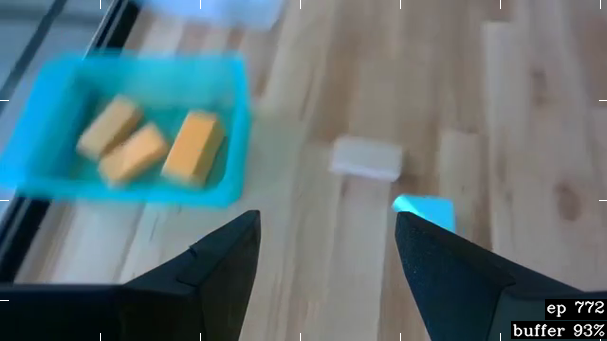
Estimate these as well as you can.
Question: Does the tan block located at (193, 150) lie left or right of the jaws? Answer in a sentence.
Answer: Compared with the jaws, the tan block located at (193, 150) is off to the left.

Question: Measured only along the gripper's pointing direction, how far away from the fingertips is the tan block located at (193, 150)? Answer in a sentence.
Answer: The fingertips would draw even with the tan block located at (193, 150) after a forward move of 16.4 cm.

